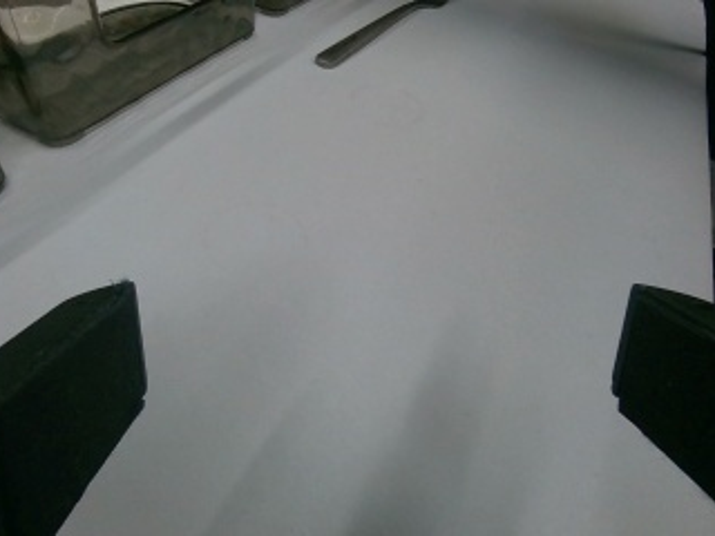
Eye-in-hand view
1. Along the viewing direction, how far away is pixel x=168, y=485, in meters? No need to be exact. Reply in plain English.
Somewhere near 0.13 m.
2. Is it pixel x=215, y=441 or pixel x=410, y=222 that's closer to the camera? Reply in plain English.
It's pixel x=215, y=441.
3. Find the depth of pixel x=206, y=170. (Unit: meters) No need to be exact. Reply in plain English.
About 0.21 m.
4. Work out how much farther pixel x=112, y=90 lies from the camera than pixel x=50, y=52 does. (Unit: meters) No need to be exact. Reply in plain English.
The gap is 0.03 m.
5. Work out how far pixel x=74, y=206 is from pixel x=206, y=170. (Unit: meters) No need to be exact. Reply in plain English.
0.05 m
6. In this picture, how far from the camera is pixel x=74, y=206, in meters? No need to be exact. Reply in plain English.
Looks like 0.18 m.
